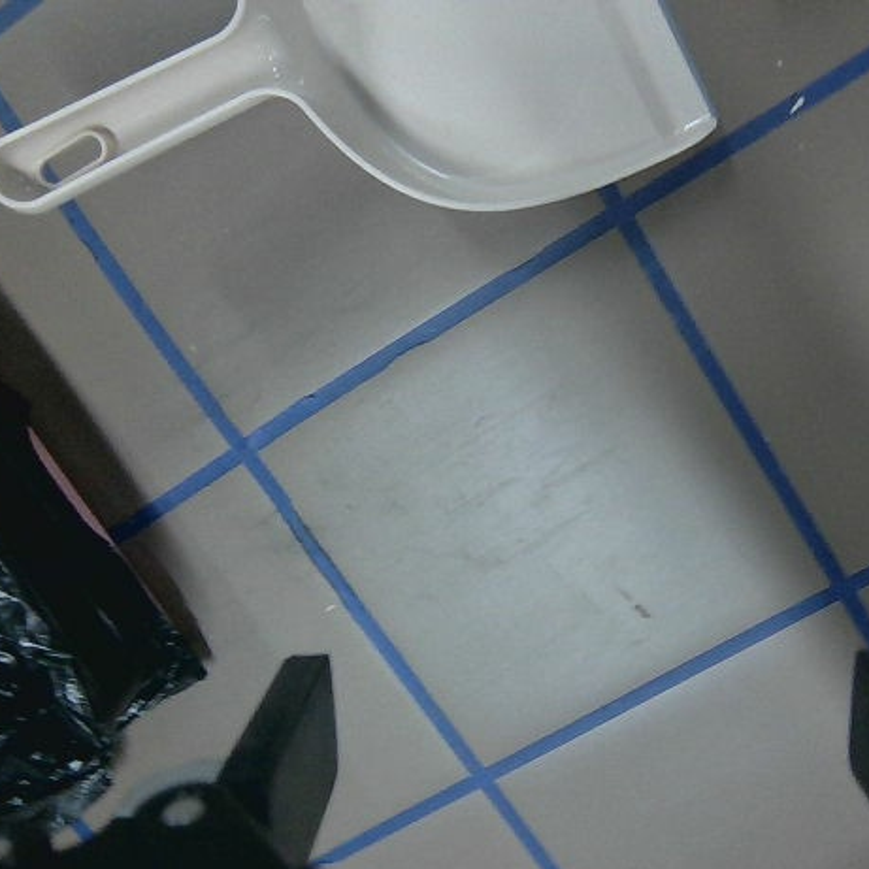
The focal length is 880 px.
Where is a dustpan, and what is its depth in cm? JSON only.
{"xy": [479, 104], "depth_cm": 42.7}
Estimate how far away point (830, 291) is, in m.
0.45
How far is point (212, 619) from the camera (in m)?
0.51
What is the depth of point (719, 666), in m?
0.50
